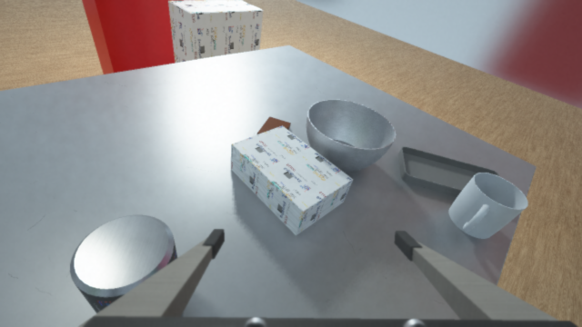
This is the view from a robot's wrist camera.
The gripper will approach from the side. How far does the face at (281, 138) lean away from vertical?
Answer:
90°
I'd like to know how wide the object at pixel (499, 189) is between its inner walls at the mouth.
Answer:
8 cm
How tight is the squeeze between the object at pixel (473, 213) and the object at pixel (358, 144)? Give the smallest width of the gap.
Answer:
13 cm
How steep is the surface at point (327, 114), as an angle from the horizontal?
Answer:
74°
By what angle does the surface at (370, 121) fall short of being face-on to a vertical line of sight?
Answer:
79°
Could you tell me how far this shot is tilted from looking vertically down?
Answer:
50°
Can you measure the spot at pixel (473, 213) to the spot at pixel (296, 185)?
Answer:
28 cm
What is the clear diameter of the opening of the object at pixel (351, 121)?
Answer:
16 cm
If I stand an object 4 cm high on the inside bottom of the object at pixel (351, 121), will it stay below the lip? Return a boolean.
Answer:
true
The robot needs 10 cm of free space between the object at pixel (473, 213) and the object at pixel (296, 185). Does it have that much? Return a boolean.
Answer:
true
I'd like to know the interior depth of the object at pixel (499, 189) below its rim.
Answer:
7 cm
